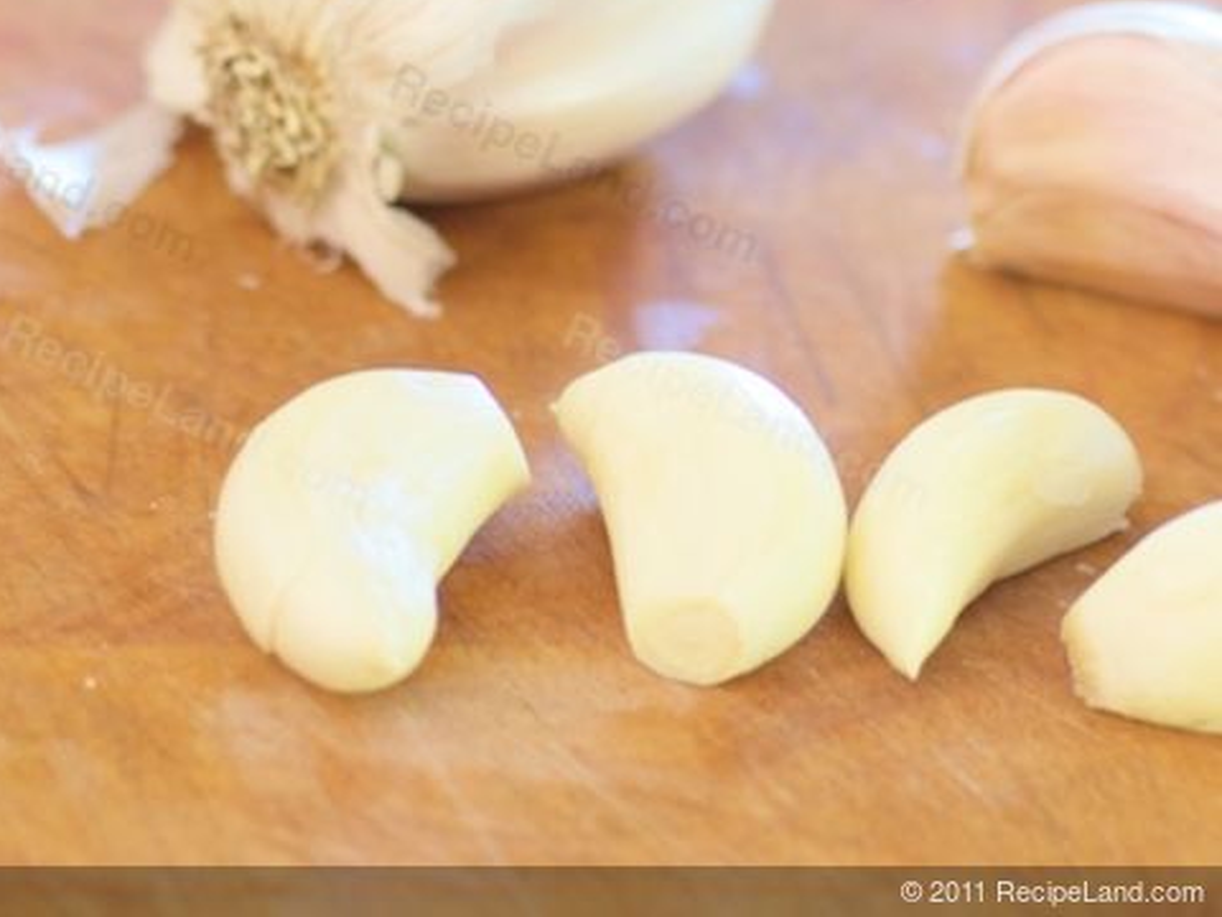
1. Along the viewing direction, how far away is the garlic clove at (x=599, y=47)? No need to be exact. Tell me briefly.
Approximately 13 inches.
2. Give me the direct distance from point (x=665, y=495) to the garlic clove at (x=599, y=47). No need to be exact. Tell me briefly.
They're about 2 inches apart.
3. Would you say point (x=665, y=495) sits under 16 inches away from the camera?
yes
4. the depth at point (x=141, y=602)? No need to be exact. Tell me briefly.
The depth is 11 inches.
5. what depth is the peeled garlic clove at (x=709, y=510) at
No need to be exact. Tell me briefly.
Looks like 11 inches.
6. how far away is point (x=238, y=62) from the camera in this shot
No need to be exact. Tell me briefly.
Point (x=238, y=62) sits about 13 inches away.
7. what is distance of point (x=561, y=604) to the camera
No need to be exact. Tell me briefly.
12 inches from the camera.
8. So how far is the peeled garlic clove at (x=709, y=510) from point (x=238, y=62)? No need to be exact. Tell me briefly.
Best guess: 3 inches.
